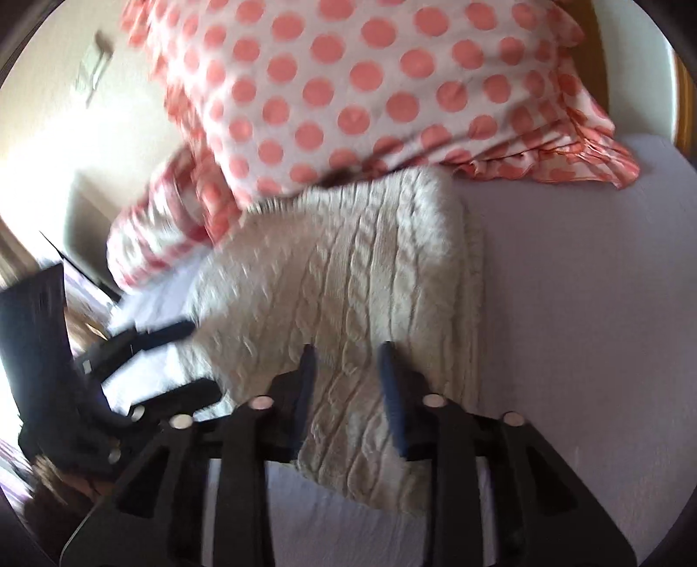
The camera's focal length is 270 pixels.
farther one between the spot at <509, 390> and the sweater seen at <349, 271> = The sweater seen at <349, 271>.
the spot at <273, 91> depth (from camera) = 7.5 inches.
farther item, the spot at <485, 412> vs the spot at <125, 257> = The spot at <125, 257>.
depth order the spot at <274, 212> vs the spot at <370, 395> - farther = The spot at <274, 212>.
true distance the spot at <274, 212> to the sweater seen at <349, 271> = 5.9 inches.
the spot at <389, 468> z distance from camera = 4.1 inches.
